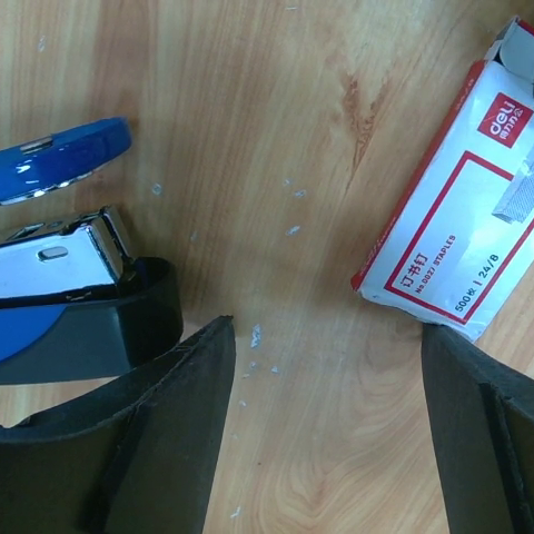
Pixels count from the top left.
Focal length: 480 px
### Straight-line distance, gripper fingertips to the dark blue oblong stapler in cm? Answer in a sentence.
Measured at the fingertips, my distance to the dark blue oblong stapler is 8.1 cm.

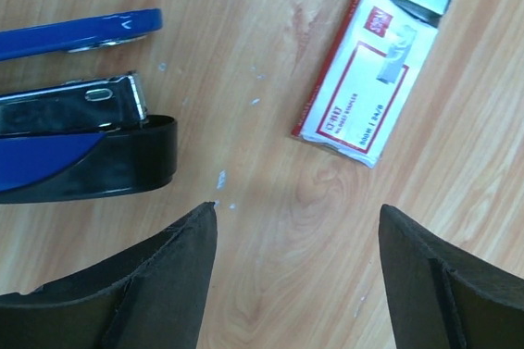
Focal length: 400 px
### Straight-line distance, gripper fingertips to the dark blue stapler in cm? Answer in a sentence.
Measured at the fingertips, my distance to the dark blue stapler is 8.4 cm.

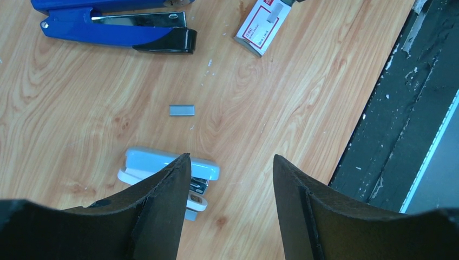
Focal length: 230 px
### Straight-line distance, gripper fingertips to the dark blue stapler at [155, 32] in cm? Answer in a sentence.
Measured at the fingertips, my distance to the dark blue stapler is 16.9 cm.

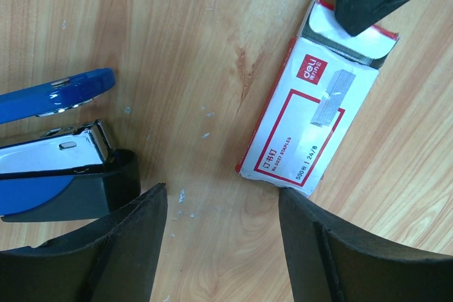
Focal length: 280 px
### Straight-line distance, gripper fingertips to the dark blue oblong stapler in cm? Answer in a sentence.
Measured at the fingertips, my distance to the dark blue oblong stapler is 7.9 cm.

